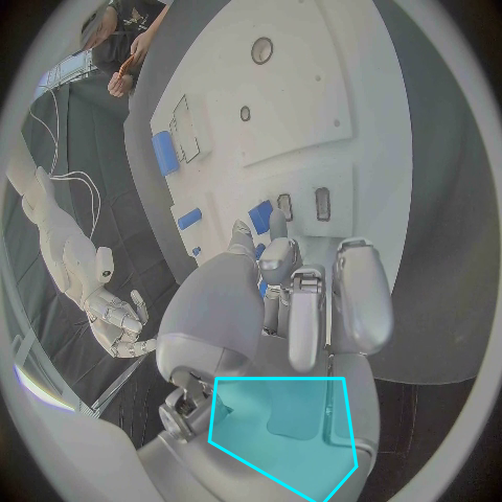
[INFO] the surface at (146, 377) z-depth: 67.4 centimetres
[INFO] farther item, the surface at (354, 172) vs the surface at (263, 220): The surface at (263, 220)
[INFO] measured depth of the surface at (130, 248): 76.4 centimetres
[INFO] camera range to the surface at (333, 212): 10.8 centimetres
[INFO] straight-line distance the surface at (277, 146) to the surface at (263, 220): 5.6 centimetres
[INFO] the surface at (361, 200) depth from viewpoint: 9.5 centimetres
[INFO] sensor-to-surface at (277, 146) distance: 11.1 centimetres
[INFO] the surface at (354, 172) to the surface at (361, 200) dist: 2.0 centimetres
